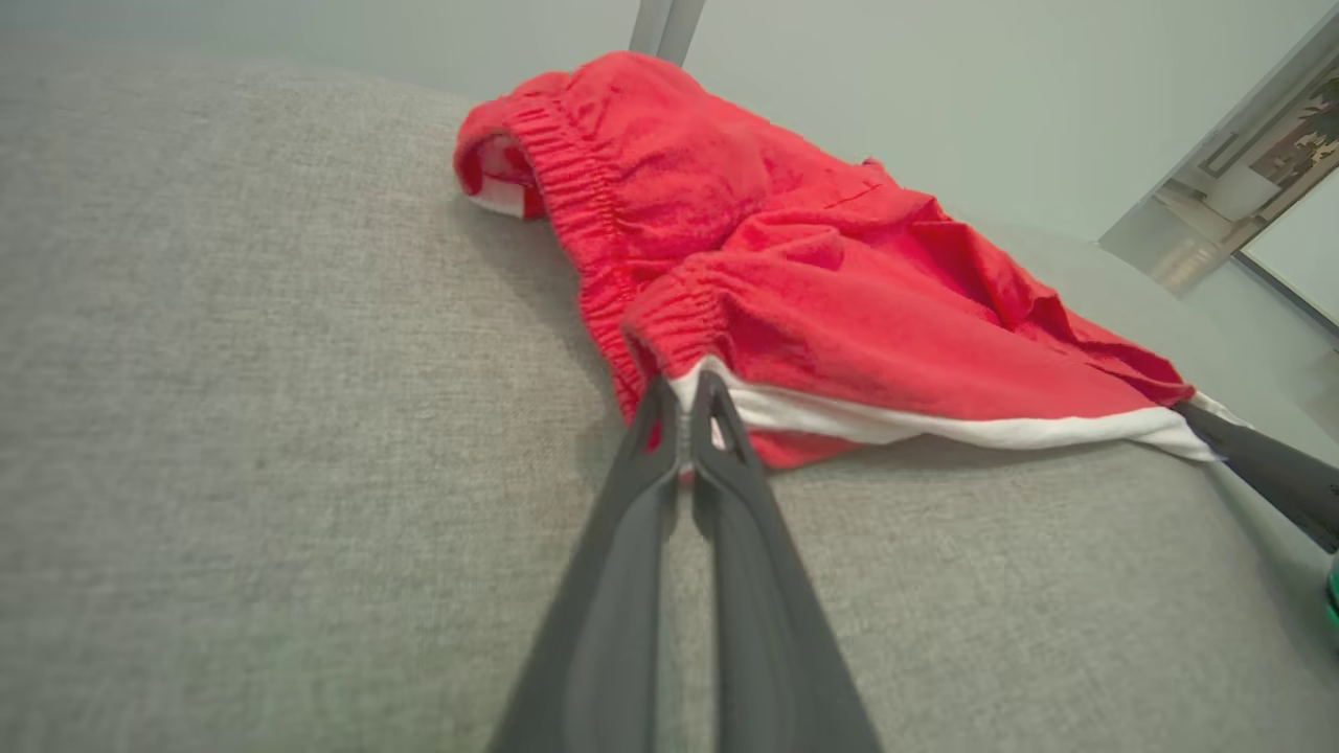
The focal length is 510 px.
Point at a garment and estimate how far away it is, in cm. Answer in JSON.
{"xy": [783, 273], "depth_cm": 12.8}
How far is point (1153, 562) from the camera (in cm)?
17.4
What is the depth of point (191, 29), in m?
0.41
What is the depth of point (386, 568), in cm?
9.5
